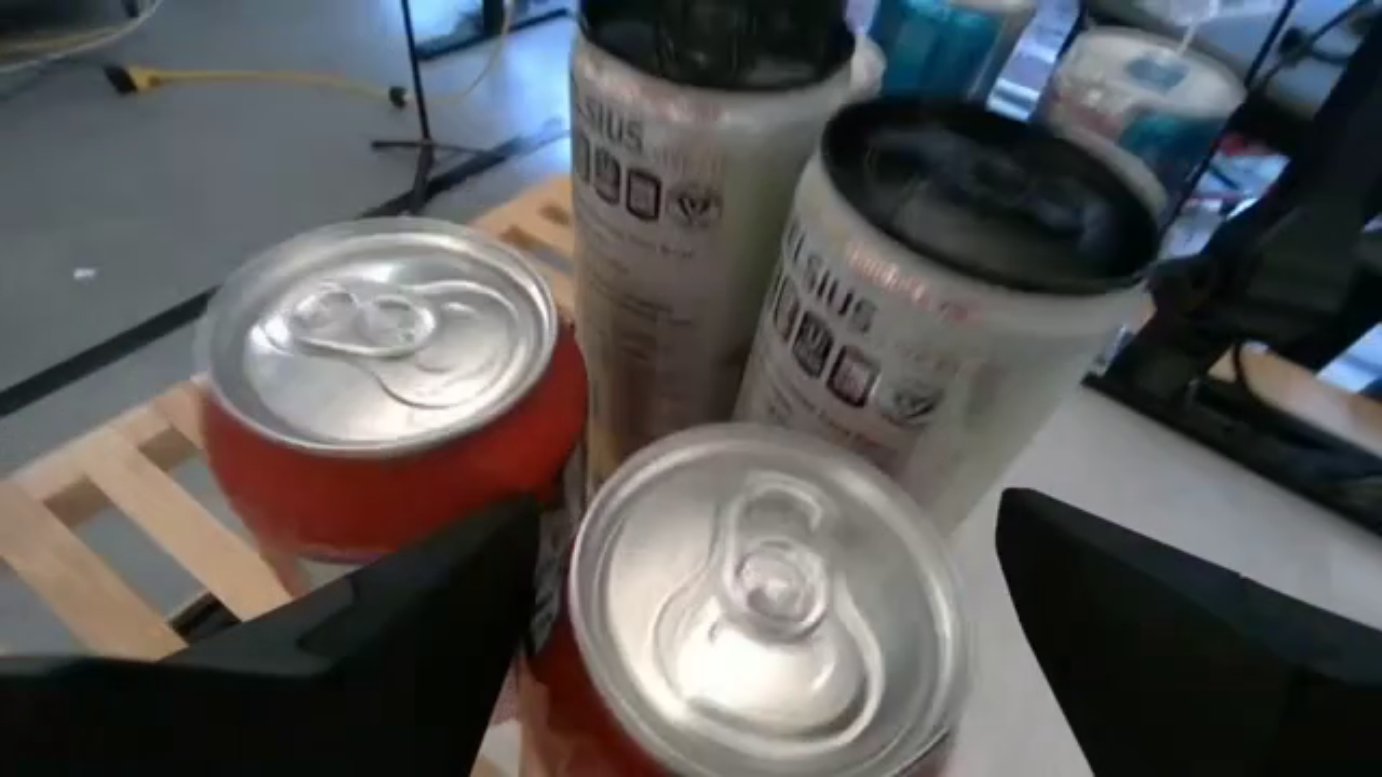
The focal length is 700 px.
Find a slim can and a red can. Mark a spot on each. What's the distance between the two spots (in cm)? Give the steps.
Slim can: pixel (972, 236), depth: about 9.9 cm
Red can: pixel (391, 357), depth: about 11.0 cm
Gap across the image: about 8.9 cm
Depth gap = 11.0 - 9.9 = 1.1 cm
Total distance = sqrt(gap across the image^2 + depth gap^2) = sqrt(8.9^2 + 1.1^2) = 9.0 cm
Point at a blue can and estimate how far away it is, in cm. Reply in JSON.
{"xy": [946, 42], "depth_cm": 23.5}
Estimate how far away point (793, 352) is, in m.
0.118
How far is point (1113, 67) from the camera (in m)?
0.212
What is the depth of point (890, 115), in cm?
11.6
